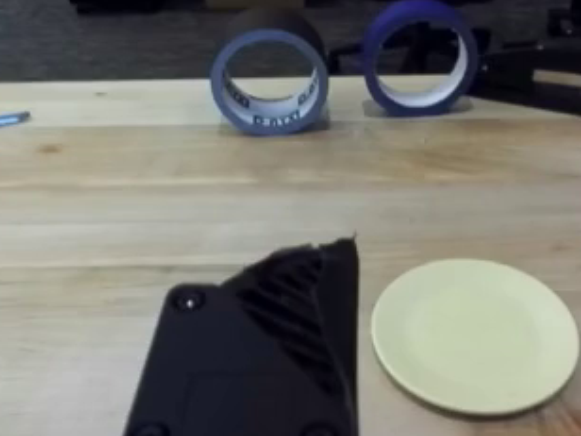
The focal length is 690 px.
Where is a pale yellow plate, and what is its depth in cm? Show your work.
Pixel: (478, 336)
Endpoints: (372, 337), (580, 337)
Span in pixels = 580 − 372 = 208 px
Physical span ≈ 11.5 cm
Distance from the camera = focal length × physical span / span in pixels = 690 × 11.5 / 208 = 38.1 cm
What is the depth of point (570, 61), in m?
0.582
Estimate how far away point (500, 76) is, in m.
0.612
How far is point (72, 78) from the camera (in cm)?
264.9
